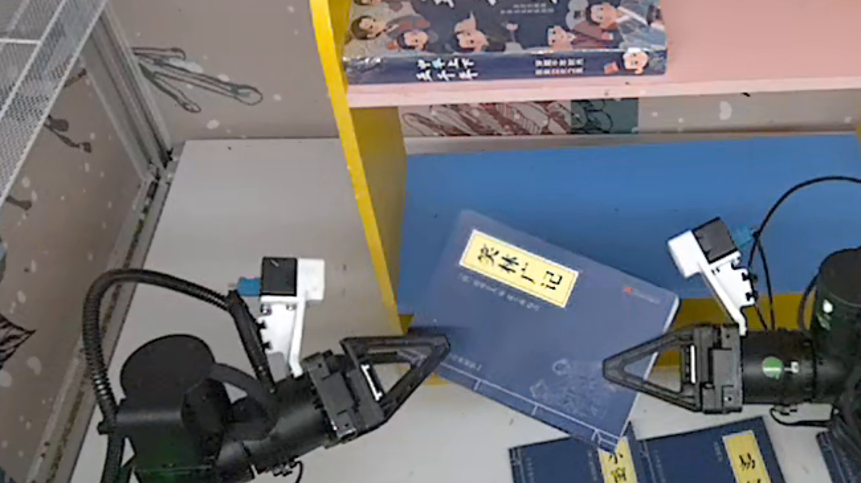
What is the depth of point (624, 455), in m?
0.94
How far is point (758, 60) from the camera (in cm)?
72.3
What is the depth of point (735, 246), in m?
0.74
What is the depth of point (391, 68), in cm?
69.2
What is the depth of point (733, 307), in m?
0.72
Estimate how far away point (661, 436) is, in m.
0.96
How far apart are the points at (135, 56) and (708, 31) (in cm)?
75.2
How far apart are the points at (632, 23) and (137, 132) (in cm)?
76.9
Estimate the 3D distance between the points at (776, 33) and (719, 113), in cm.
49.7
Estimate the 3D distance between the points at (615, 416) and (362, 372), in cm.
19.7
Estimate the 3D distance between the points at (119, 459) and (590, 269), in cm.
35.7
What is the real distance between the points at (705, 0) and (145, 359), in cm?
49.1
